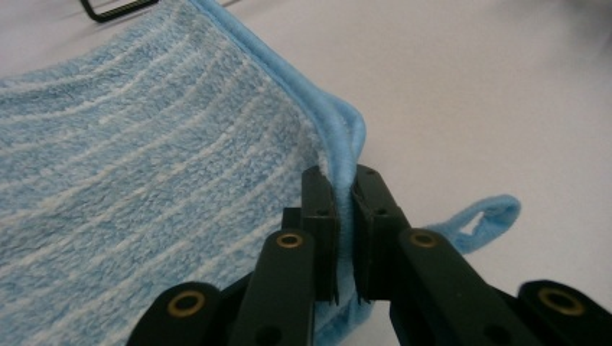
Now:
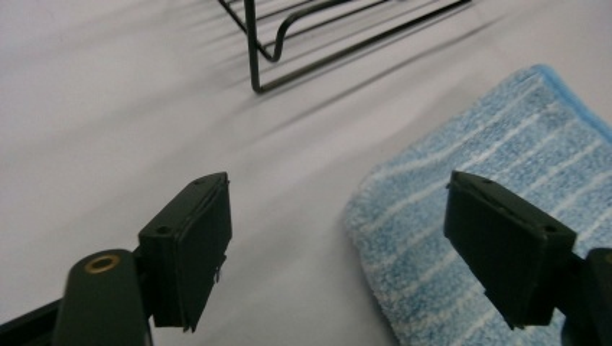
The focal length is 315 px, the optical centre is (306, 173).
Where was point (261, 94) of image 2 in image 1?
[102, 23]
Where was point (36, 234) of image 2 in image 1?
out of view
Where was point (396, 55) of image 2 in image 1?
out of view
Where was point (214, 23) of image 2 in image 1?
out of view
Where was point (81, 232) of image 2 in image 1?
out of view
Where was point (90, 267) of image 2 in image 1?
on the gripper
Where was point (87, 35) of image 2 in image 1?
out of view
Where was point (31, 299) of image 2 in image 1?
out of view
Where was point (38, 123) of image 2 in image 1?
out of view
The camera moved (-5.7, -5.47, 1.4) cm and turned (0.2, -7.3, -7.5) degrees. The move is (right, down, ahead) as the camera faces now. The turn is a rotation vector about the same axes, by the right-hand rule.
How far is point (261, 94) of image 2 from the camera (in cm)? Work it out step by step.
Match in image 1: (102, 23)
Lens distortion: small
Without the rotation = (102, 23) rotated by (-0.2, 7.3, 7.5) degrees = (174, 13)
Parallax in x = 174 - 261 = -87 px
Pixels from centre = 174 - 306 = -132 px
Depth = (focal length · move right - pixels from centre · move ahead) / parallax = (315 · (-5.7) - (-132) · 1.4) / (-87) = (-1795.5 - (-184.8)) / (-87) = -1610.7 / (-87) = 18.5 cm
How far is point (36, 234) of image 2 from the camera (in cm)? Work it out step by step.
Match in image 1: out of view, so can't triangulate
Depth ≈ 13.2 cm
